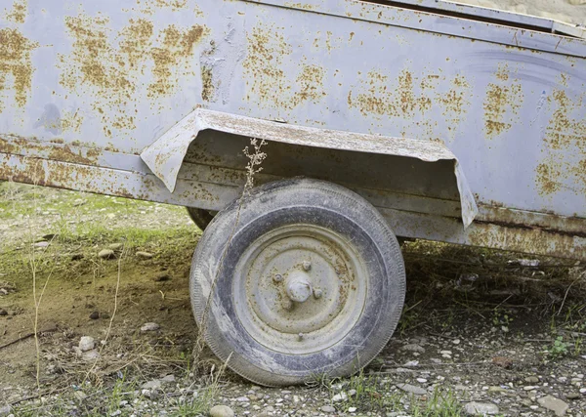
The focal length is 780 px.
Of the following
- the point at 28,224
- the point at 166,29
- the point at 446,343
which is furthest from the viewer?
the point at 28,224

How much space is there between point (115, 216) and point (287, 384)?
2719 mm

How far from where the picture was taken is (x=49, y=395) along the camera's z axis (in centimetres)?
291

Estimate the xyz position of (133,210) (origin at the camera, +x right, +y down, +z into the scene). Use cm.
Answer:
(-113, 1, 552)

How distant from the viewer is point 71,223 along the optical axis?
203 inches

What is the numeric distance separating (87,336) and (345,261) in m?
1.22

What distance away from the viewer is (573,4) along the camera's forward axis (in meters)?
5.03

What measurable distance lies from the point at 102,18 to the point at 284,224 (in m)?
1.03

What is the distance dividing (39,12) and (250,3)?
79 centimetres

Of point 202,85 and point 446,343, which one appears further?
point 446,343

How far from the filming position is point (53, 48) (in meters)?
2.92

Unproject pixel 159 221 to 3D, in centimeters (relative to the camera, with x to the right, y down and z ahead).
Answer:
(-92, 9, 539)

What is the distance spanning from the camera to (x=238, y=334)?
2.96 meters

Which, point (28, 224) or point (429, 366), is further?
point (28, 224)

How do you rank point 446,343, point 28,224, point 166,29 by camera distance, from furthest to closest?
point 28,224 → point 446,343 → point 166,29

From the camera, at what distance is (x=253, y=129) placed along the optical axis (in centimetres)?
282

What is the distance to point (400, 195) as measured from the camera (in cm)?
315

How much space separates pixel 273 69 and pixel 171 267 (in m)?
1.87

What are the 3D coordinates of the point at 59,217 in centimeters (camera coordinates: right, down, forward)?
(-159, 6, 528)

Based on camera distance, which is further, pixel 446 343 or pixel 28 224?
pixel 28 224

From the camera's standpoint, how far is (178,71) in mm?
2947

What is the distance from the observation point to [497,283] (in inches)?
167

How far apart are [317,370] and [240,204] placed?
28.1 inches
